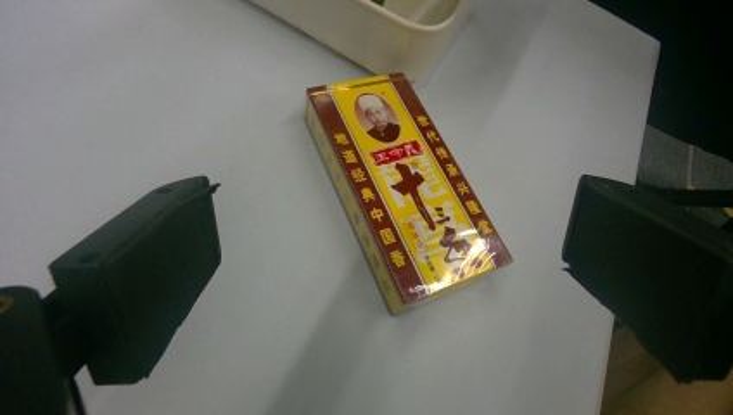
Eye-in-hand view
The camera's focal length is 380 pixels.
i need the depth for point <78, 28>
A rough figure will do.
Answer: 208 mm
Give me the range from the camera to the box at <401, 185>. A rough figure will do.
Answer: 178 mm
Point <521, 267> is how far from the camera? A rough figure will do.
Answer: 200 mm
